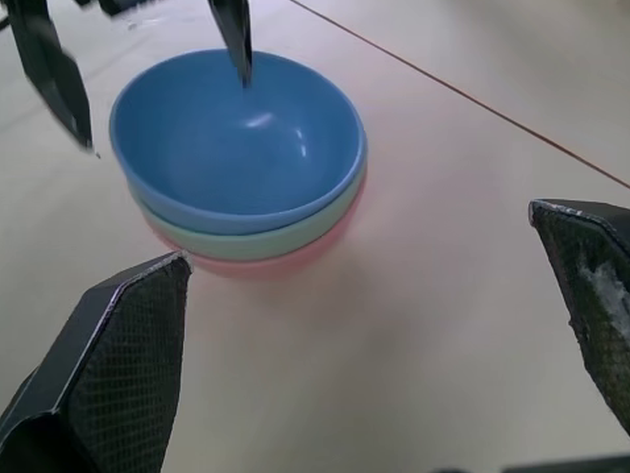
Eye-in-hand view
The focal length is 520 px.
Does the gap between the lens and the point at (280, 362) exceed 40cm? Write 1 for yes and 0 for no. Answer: 0
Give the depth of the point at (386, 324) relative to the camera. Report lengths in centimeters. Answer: 28.0cm
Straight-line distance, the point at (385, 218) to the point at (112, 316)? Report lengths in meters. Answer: 0.260m
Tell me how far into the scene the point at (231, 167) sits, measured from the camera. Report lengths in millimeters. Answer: 299mm
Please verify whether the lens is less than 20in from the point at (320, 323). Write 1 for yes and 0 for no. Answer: 1
